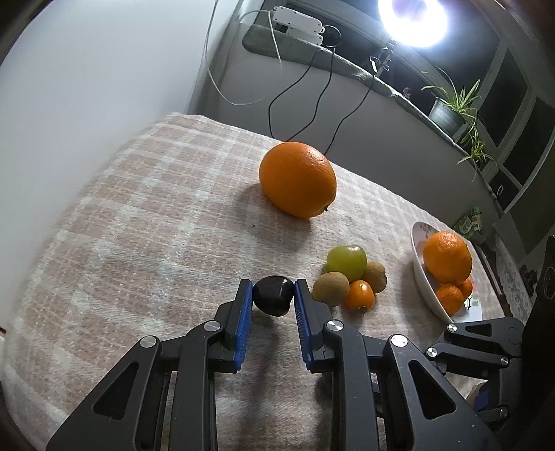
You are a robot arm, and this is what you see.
The small orange fruit seen at (360, 295) is how far from the camera? Give it in centimeters. Just the number.
14.3
Guess how far the white flowered plate seen at (418, 267) is from the lens. Give it in centimeters. Just the number.
17.7
Between the checked cloth seen at (138, 226) and the green fruit seen at (347, 261), which is nearer the lens?
checked cloth
What's the camera depth reading for the small dark fruit seen at (272, 300)? Give it in centimeters. Just the number.
11.2
If you measured straight from the checked cloth seen at (138, 226) to the green fruit seen at (347, 261) with a ruler, what would you get? Give it in centimeters. Just the number.
16.0
Give the 3D distance separating the big orange seen at (298, 178) and the small orange fruit seen at (360, 295). Give it in centimeters. Just the number.
10.3
